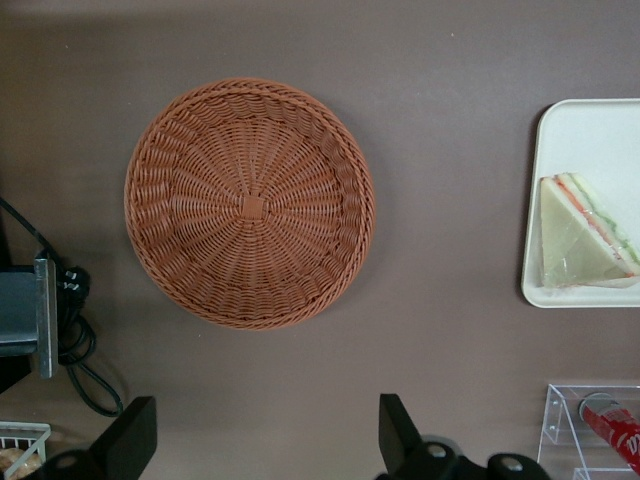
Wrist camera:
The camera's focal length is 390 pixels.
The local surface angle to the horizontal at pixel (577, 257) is 73 degrees.
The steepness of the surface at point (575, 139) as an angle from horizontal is 1 degree.
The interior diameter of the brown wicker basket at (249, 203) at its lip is 27.4 centimetres.
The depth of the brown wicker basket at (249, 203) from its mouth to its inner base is 4.4 centimetres.
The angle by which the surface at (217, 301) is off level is 56 degrees.
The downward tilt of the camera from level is 78 degrees.
